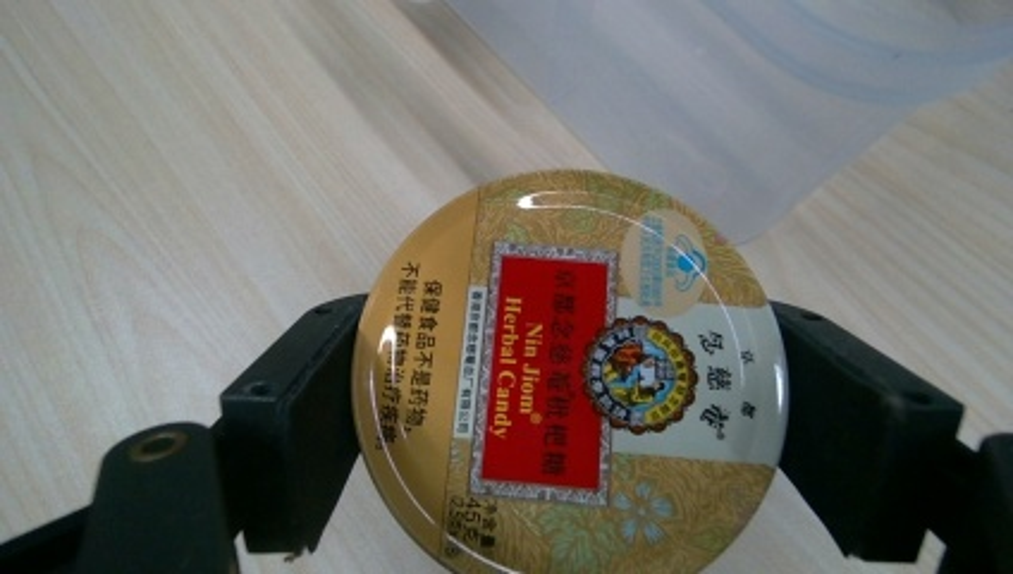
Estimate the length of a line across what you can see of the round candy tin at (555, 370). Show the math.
Physical size ≈ 5.8 cm
Opposite edges: (354, 370), (784, 370)
Size in pixels = 784 - 354 = 430 px
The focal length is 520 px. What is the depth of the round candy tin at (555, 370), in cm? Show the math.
Depth = focal length · physical size / size in pixels = 520 · 5.8 / 430 = 7.0 cm
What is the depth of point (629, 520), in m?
0.07
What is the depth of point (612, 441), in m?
0.07
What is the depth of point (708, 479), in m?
0.07
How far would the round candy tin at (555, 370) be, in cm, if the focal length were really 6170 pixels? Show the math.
Depth = focal length · physical size / size in pixels = 6170 · 5.8 / 430 = 83.2 cm
